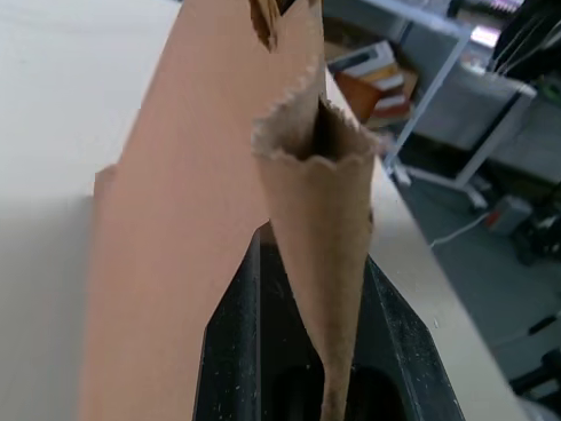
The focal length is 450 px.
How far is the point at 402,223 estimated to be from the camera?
0.371 meters

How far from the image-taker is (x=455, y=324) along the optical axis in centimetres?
30.2

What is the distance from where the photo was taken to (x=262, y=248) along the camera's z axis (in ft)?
0.246

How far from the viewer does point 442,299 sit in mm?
317

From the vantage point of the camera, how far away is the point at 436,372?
2.53 inches

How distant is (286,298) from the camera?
6.9cm

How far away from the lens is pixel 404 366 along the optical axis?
0.203 ft

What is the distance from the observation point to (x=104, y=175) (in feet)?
0.798

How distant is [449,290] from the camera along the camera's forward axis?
1.076 ft
